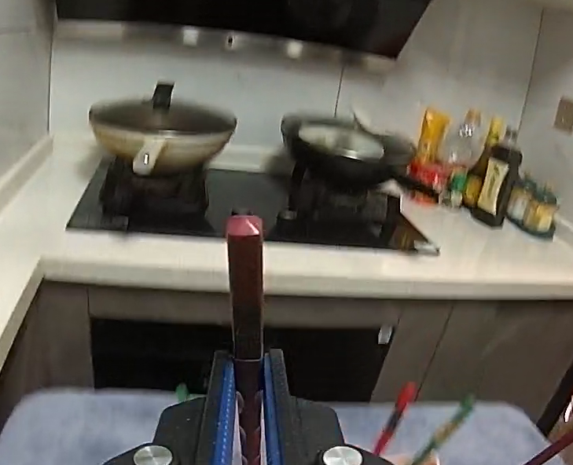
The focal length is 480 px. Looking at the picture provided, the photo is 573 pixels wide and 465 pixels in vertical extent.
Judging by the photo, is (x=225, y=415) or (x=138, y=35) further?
(x=138, y=35)

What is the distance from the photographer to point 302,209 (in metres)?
1.08

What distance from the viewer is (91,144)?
1.24 meters

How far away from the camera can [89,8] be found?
39.40 inches

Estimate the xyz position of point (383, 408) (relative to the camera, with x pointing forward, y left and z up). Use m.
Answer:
(0.617, -0.134, -0.238)

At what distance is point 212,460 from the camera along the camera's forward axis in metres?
0.08

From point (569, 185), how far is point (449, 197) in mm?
374

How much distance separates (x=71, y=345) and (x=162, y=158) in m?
0.40

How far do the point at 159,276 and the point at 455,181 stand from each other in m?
0.89

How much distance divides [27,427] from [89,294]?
0.33m

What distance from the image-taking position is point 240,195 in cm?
111.2

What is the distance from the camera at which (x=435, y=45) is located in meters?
1.31

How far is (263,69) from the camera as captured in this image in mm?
1247

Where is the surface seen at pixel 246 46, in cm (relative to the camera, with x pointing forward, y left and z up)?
(116.6, 9.6, 47.3)

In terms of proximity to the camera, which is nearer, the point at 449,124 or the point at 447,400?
the point at 447,400

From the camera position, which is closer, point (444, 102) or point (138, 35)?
point (138, 35)

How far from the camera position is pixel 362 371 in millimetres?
989
